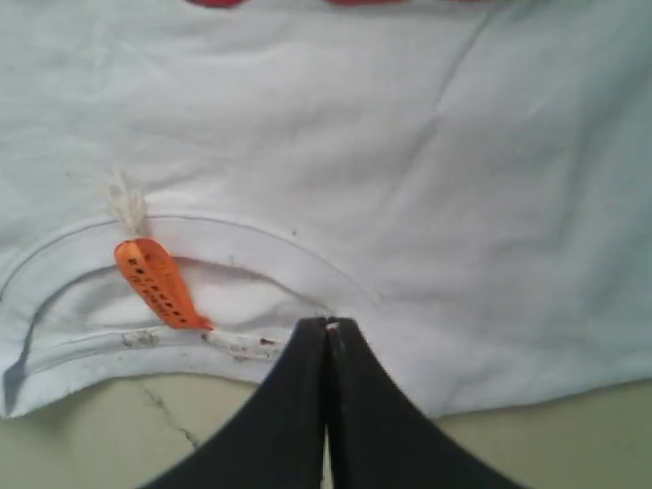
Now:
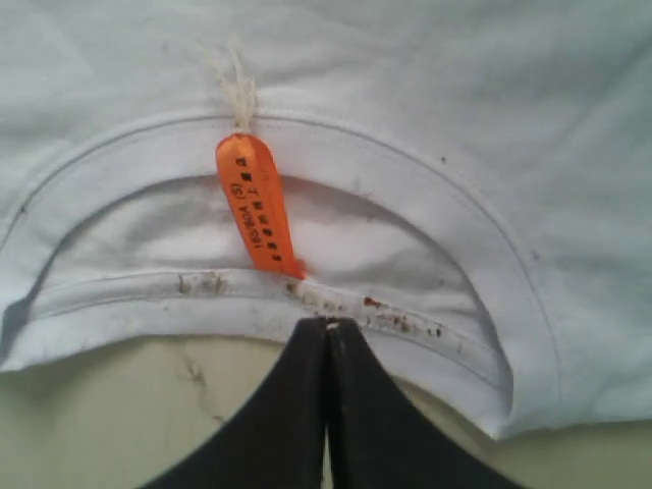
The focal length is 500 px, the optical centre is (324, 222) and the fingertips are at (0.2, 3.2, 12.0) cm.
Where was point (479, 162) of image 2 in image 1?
[321, 232]
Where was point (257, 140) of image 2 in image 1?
[145, 240]
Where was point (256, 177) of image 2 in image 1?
[147, 270]
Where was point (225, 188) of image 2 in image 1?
[128, 279]
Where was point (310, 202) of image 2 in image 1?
[205, 272]
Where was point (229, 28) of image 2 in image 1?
[113, 155]
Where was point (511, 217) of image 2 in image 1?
[355, 269]
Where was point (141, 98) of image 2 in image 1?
[60, 212]
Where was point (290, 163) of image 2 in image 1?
[180, 247]
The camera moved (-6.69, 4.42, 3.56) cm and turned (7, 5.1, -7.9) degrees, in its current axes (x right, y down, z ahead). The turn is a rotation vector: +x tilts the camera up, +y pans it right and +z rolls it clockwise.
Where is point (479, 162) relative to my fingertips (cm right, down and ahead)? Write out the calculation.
Match in image 1: (321, 232)
Lens distortion: small
With the camera's turn undone = (321, 232) rotated by (-7, -5.1, 7.9) degrees = (271, 290)
Shift in x = 271 - 479 = -208 px
Pixels from centre = 271 - 324 = -53 px
Depth = (focal length * move right - pixels from centre * move ahead) / shift = (500 * (-6.69) - (-53) * 3.56) / (-208) = (-3345 - (-188.68)) / (-208) = -3156.32 / (-208) = 15.2 cm
Right of the camera = (x - centre x) * depth / focal length = (479 - 324) * 15.2 / 500 = 4.7 cm
Down from the camera = (y - centre y) * depth / focal length = (162 - 222) * 15.2 / 500 = -1.8 cm
Offset = (right, down, depth) - fingertips = (4.7, -1.8, 15.2) - (0.2, 3.2, 12.0) = (4.5, -5.0, 3.2) cm
Between the fingers? no
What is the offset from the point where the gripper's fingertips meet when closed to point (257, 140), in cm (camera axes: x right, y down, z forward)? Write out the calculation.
Match in image 1: (145, 240)
Lens distortion: small
With the camera's turn undone = (145, 240) rotated by (-7, -5.1, 7.9) degrees = (86, 274)
Shift in x = 86 - 257 = -171 px
Pixels from centre = 86 - 324 = -238 px
Depth = (focal length * move right - pixels from centre * move ahead) / shift = (500 * (-6.69) - (-238) * 3.56) / (-171) = (-3345 - (-847.28)) / (-171) = -2497.72 / (-171) = 14.6 cm
Right of the camera = (x - centre x) * depth / focal length = (257 - 324) * 14.6 / 500 = -2.0 cm
Down from the camera = (y - centre y) * depth / focal length = (140 - 222) * 14.6 / 500 = -2.4 cm
Offset = (right, down, depth) - fingertips = (-2.0, -2.4, 14.6) - (0.2, 3.2, 12.0) = (-2.2, -5.6, 2.6) cm
Between the fingers? no
